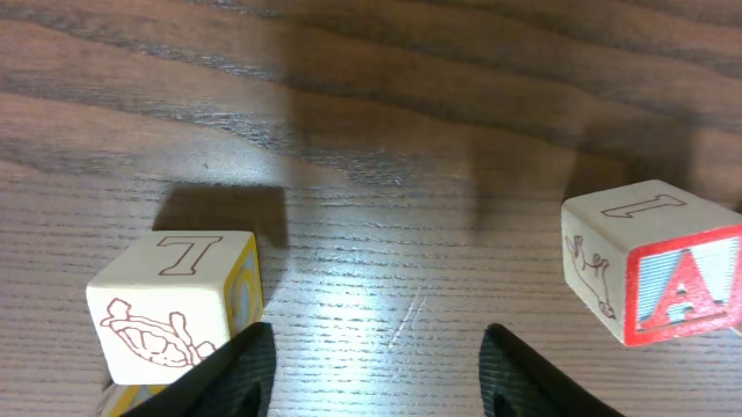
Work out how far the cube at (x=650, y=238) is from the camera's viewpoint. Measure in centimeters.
8.5cm
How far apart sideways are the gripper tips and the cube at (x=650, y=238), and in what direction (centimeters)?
6.4cm right
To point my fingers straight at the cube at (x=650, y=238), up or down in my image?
up
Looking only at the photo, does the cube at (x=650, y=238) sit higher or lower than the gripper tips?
higher
